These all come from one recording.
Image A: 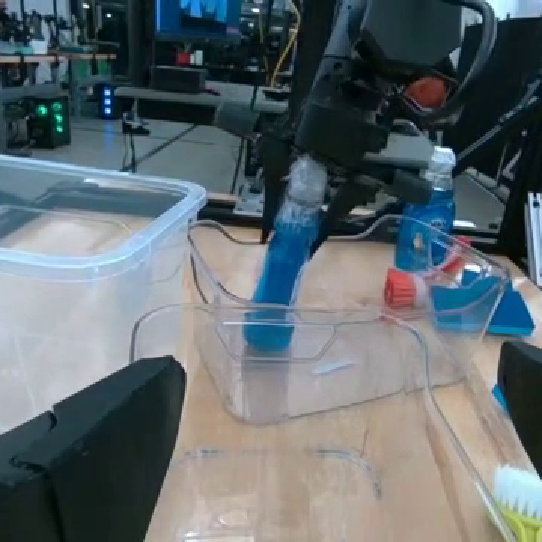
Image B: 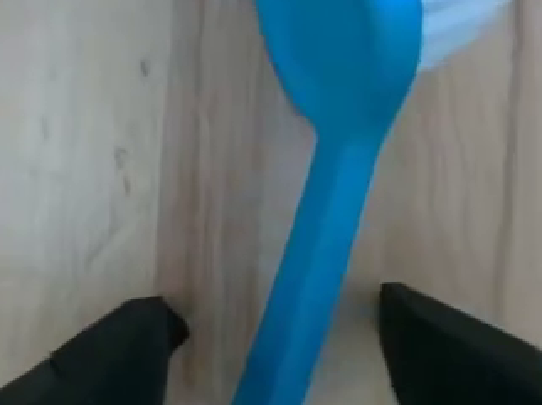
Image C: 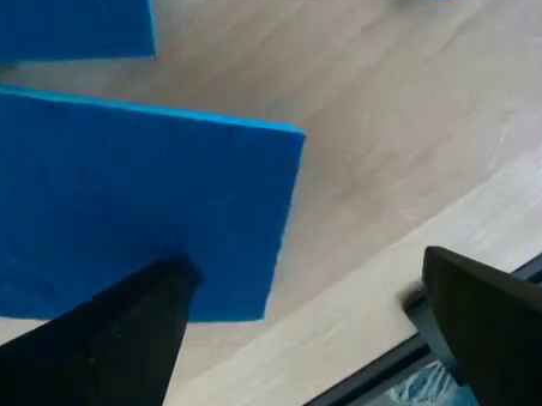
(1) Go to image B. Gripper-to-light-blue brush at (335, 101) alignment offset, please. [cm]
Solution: Right by 0.9 cm, up by 4.2 cm.
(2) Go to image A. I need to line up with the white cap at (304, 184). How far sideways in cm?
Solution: Left by 0.3 cm.
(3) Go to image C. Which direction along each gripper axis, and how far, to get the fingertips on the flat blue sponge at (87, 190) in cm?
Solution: Left by 5.7 cm, up by 2.2 cm, back by 0.3 cm.
